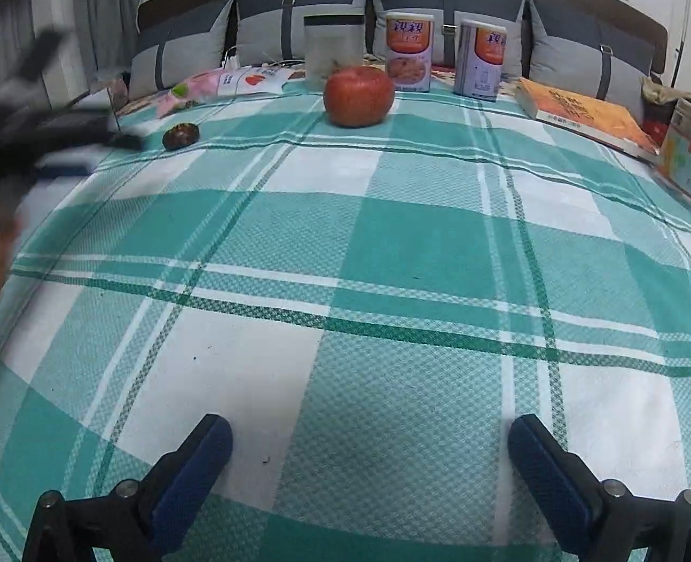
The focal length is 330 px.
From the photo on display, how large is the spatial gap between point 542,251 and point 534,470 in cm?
12.8

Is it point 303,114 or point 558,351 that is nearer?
point 558,351

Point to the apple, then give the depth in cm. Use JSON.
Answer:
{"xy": [359, 95], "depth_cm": 26.3}

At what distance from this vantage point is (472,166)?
0.231m

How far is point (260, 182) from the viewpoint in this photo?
22.5 cm

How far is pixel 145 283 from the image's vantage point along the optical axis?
0.536 feet

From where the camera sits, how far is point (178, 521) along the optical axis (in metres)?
0.059

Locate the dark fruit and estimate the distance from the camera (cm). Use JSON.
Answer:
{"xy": [180, 135], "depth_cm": 30.1}

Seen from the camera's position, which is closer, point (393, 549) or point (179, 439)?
point (393, 549)

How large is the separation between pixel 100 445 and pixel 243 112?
388mm

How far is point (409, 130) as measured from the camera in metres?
0.283

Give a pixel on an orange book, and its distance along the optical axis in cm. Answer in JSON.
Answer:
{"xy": [588, 113], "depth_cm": 32.9}

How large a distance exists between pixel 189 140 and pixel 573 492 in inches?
15.65

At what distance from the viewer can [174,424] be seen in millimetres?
108

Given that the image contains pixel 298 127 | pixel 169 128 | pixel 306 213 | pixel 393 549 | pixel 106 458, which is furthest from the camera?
pixel 169 128

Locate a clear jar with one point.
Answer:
(335, 46)

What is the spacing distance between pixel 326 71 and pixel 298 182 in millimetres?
300

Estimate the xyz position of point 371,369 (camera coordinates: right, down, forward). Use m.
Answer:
(0.010, 0.034, 0.122)

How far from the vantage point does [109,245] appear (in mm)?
197

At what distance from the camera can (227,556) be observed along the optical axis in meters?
0.074

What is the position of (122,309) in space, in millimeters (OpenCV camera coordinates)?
(-124, 11, 152)
